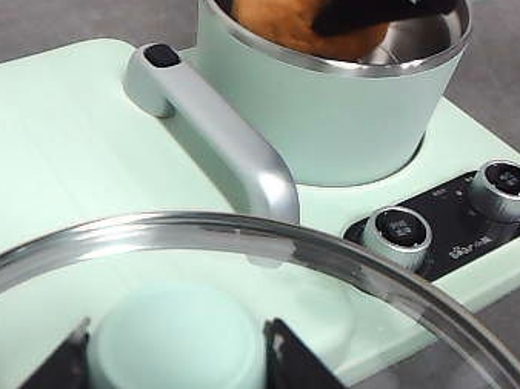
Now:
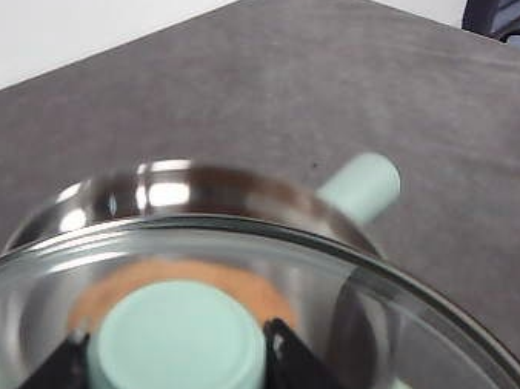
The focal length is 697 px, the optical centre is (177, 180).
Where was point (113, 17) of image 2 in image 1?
out of view
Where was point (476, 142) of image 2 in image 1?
out of view
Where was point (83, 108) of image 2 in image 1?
out of view
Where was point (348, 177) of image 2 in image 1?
out of view
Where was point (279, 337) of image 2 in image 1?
on the gripper
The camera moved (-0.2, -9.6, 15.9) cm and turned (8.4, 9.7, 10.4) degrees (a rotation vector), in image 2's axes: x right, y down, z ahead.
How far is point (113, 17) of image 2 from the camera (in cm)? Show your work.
In image 1: out of view, so can't triangulate
Estimated depth ≈ 73.7 cm
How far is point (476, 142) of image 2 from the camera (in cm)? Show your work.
In image 1: out of view, so can't triangulate
Estimated depth ≈ 62.7 cm
